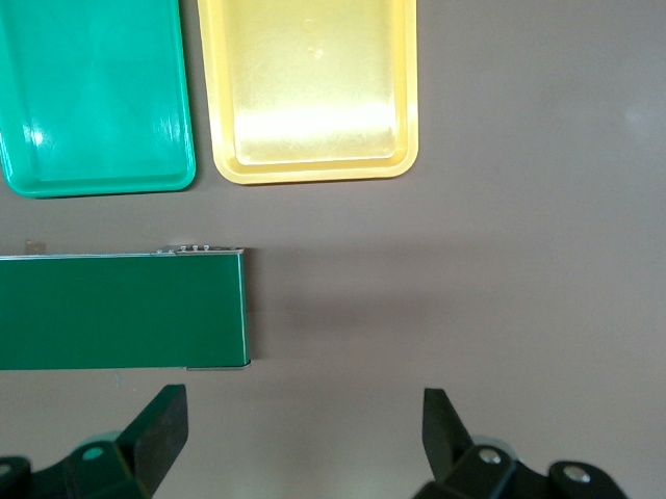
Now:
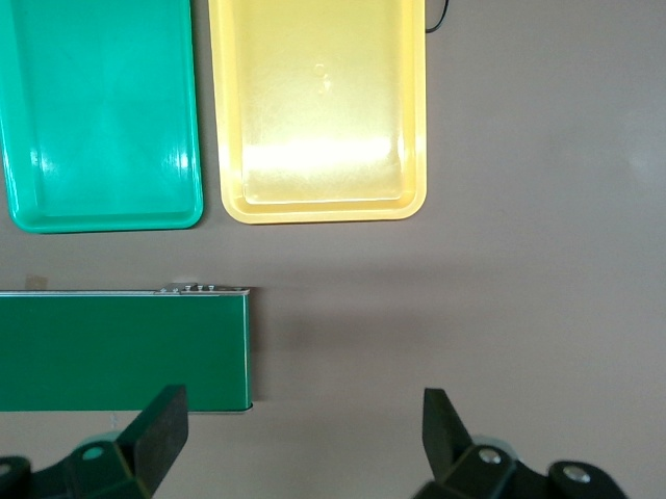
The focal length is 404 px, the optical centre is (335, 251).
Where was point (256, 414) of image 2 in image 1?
[254, 370]
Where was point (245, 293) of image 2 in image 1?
[239, 252]
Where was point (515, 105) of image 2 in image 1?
[509, 58]
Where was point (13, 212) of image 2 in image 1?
[7, 177]
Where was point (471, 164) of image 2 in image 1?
[464, 121]
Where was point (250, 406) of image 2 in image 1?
[248, 363]
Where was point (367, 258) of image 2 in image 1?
[360, 217]
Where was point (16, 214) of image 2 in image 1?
[10, 179]
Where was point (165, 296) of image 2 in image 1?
[162, 256]
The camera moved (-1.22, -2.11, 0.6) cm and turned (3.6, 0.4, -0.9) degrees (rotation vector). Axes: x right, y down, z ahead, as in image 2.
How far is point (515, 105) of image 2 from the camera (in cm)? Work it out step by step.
Same point in image 1: (509, 58)
Lens distortion: small
Corrected for the turn = (509, 58) rotated by (-3.6, -0.4, 0.9) degrees = (504, 91)
Parallax in y = 91 − 105 = -14 px
Pixels from centre = 91 − 251 = -160 px
Depth = (focal length × move down − pixels from centre × move ahead) ÷ parallax = (404 × (-2.11) − (-160) × 0.6) ÷ (-14) = (-852.44 − (-96)) ÷ (-14) = -756.44 ÷ (-14) = 54.0 cm
